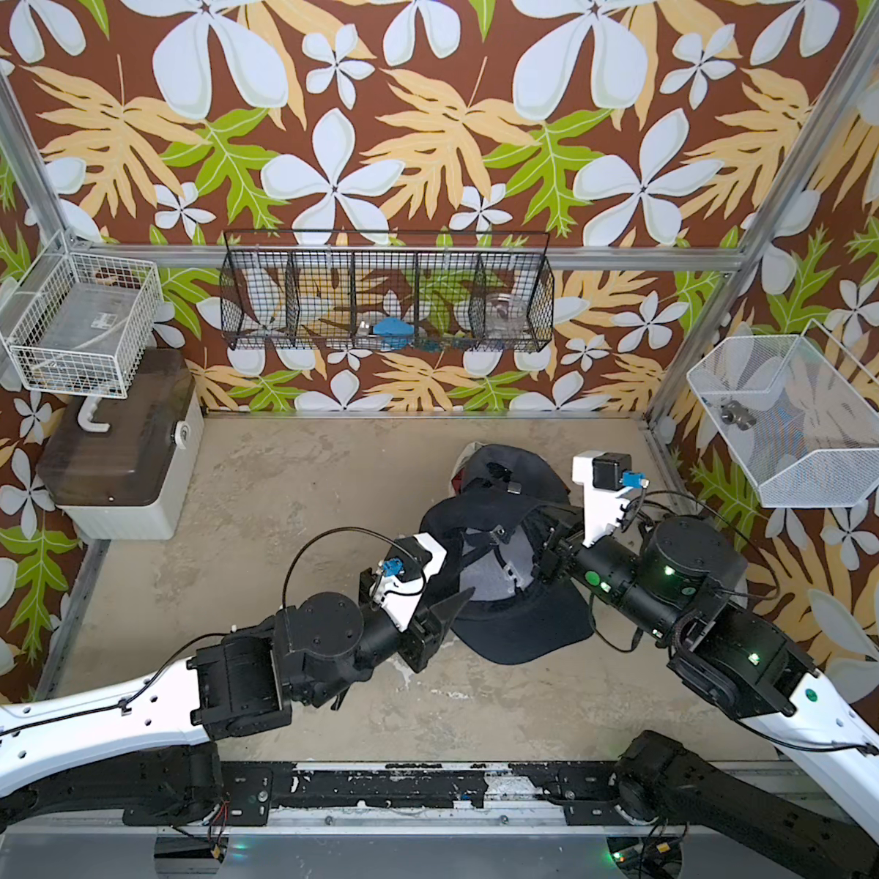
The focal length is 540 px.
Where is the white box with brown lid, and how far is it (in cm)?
(114, 467), 93.6 cm
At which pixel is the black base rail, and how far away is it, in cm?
(587, 791), 75.9 cm
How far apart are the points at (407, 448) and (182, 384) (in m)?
0.490
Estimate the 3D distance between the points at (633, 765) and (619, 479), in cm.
41.4
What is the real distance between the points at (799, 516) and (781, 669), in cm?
53.4
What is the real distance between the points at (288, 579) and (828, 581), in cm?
82.6
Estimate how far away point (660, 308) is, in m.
1.057
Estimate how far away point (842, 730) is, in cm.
42.9
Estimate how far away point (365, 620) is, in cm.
52.1
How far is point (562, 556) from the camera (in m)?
0.529
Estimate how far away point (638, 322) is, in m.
1.081
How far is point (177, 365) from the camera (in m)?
1.048
